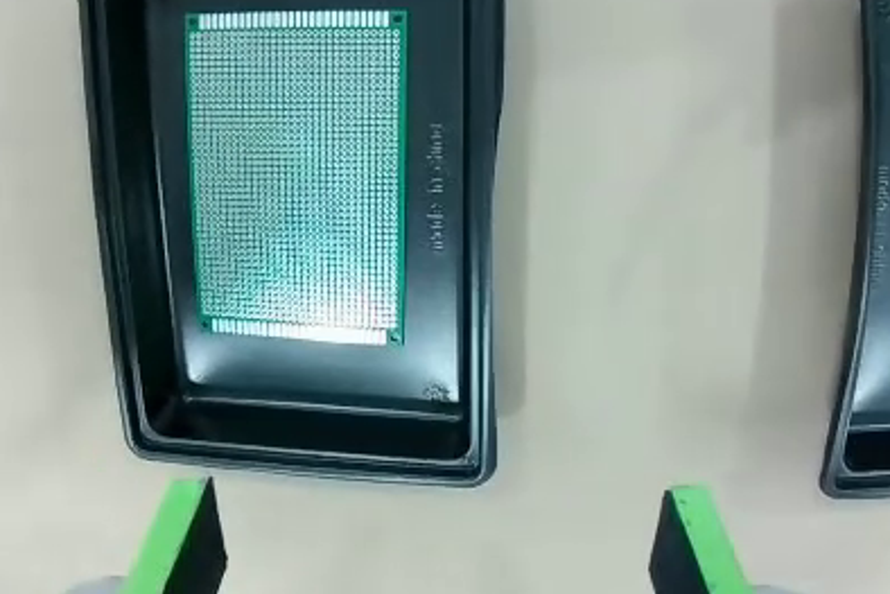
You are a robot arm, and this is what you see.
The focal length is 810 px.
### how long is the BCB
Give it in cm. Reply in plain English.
Looks like 11.9 cm.

